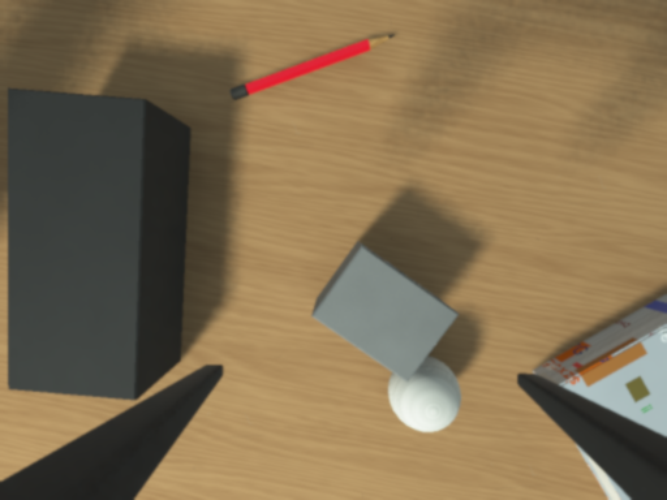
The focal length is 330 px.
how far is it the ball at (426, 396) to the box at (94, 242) Close to 19.3 centimetres.
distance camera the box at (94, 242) Its depth is about 16.9 centimetres.
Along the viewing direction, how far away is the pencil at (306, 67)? Depth: 20.3 centimetres.
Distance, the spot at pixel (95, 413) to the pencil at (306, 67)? roughly 27.1 centimetres
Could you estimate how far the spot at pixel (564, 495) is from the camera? Somewhere near 23.1 centimetres.
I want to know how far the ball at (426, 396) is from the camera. Estimated at 18.4 centimetres.
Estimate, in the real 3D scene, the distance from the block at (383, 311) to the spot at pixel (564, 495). That's roughly 19.9 centimetres.
